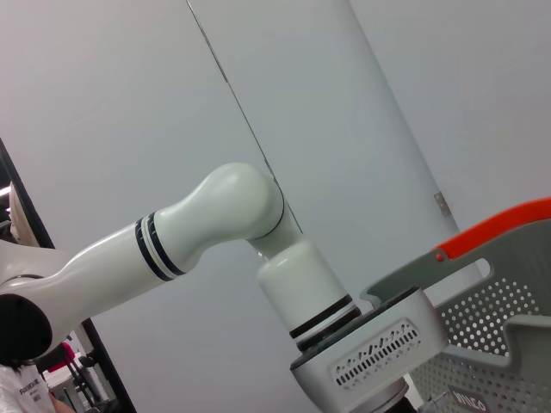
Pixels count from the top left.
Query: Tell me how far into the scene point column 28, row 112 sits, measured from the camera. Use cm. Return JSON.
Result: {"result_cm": 97}
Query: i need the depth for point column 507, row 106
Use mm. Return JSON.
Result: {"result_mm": 738}
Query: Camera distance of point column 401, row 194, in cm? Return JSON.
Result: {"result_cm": 97}
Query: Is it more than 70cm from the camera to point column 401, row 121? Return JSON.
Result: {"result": true}
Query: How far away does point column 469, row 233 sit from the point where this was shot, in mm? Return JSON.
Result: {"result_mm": 649}
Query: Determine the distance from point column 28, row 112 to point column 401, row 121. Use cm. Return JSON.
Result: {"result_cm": 69}
